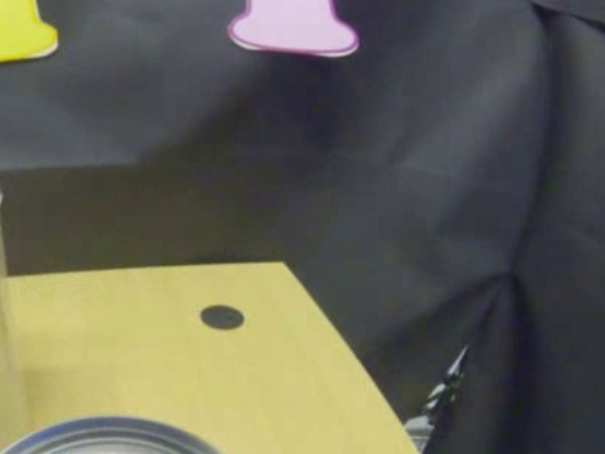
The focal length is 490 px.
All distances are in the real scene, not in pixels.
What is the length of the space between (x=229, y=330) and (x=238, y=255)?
0.558 ft

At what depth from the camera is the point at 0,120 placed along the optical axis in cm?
47.7

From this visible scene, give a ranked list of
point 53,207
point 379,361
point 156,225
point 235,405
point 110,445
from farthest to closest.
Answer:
point 379,361
point 156,225
point 53,207
point 235,405
point 110,445

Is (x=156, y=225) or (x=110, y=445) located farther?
(x=156, y=225)

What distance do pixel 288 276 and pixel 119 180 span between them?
0.929 ft

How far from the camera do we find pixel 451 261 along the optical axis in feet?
2.440

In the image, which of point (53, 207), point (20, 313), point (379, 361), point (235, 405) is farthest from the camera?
point (379, 361)

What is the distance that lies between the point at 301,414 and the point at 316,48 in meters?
0.468

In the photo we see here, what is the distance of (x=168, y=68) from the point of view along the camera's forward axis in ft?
1.747

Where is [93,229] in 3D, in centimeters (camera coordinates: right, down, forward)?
(-26.6, -0.2, 57.9)

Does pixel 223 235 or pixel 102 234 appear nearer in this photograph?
pixel 102 234

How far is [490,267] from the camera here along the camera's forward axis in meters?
0.756

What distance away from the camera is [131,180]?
0.569m

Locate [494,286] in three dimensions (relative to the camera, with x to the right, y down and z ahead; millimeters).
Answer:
(338, 86, 777)

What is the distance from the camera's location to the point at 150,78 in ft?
1.736

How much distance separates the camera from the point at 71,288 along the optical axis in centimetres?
56.4

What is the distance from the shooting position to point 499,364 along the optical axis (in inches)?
31.56

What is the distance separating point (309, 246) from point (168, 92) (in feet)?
1.033

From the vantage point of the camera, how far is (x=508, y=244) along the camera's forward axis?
2.452ft

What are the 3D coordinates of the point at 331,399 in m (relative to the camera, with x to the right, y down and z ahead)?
(0.037, 0.194, 0.466)

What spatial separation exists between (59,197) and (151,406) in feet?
1.047

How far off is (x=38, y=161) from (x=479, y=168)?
23.90 inches
